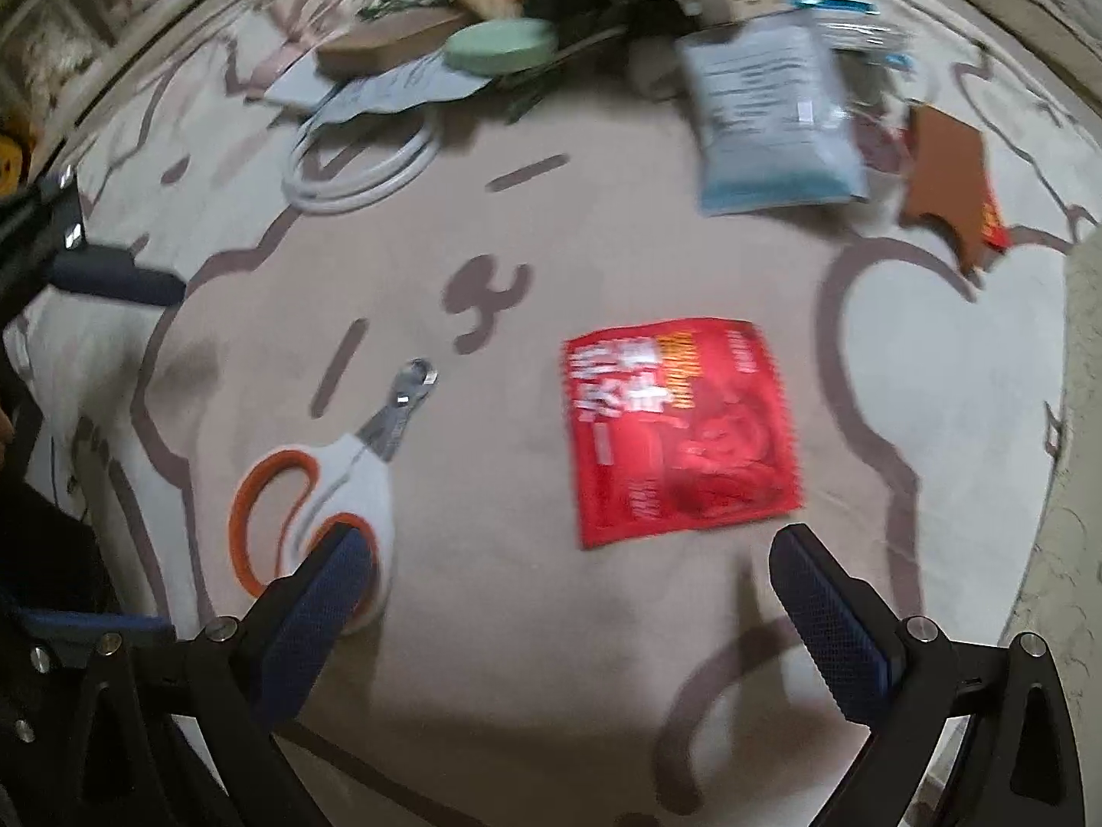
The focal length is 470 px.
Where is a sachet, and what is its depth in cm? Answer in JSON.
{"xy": [678, 428], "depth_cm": 13.4}
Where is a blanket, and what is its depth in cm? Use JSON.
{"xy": [568, 708], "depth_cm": 11.5}
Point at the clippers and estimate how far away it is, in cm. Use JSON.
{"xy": [324, 501], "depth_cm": 13.8}
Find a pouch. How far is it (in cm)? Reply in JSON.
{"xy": [772, 121], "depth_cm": 14.7}
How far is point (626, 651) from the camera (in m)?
0.122
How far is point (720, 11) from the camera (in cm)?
14.7
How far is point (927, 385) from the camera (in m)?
0.142
